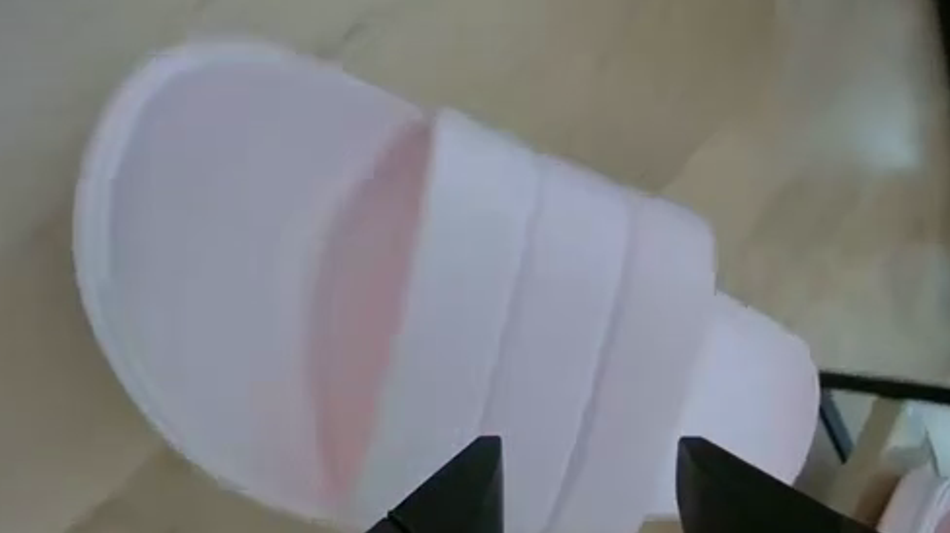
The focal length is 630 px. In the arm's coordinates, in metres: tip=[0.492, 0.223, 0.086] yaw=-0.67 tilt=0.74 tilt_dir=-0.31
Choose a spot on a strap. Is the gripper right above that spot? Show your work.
Strap: at (569, 343)
Where the gripper would land: (486, 426)
Gap right in the picture ≈ 0.018 m
Gap up in the picture ≈ 0.017 m
Picture right, in the arm's axes = (cos(yaw), sin(yaw)) = (cos(-0.67), sin(-0.67)) = (0.784, -0.621)
Picture up, in the arm's axes = (-sin(yaw), cos(yaw)) = (0.621, 0.784)
Move = gap right * picture right + gap up * picture up = 0.018 * (0.784, -0.621) + 0.017 * (0.621, 0.784) = (0.025, 0.002) m
Target = tip + move = (0.492, 0.223) + (0.025, 0.002) = (0.517, 0.225) m
Length of the move = sqrt(0.025^2 + 0.002^2) = 0.025 m
Lined up (within 0.02 m)? 0.025 >= 0.02, so no
